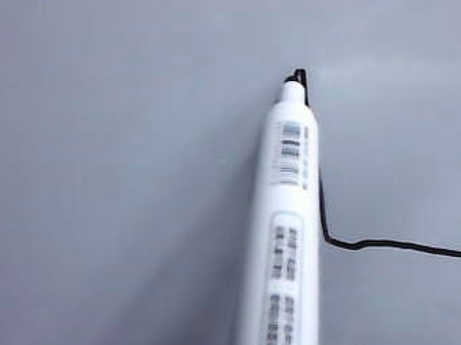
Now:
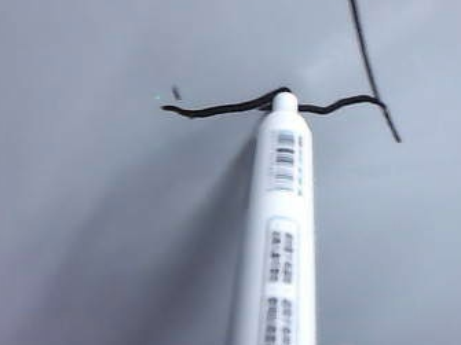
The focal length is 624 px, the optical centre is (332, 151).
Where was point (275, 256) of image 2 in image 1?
moved
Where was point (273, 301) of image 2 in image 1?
moved
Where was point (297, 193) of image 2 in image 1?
moved
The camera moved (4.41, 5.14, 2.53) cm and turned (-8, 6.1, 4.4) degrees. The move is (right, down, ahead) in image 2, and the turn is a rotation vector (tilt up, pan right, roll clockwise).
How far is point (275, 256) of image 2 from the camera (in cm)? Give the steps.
In image 1: it moved, so can't triangulate
Estimated depth ≈ 11.2 cm
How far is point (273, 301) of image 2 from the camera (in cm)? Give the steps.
In image 1: it moved, so can't triangulate
Estimated depth ≈ 10.3 cm
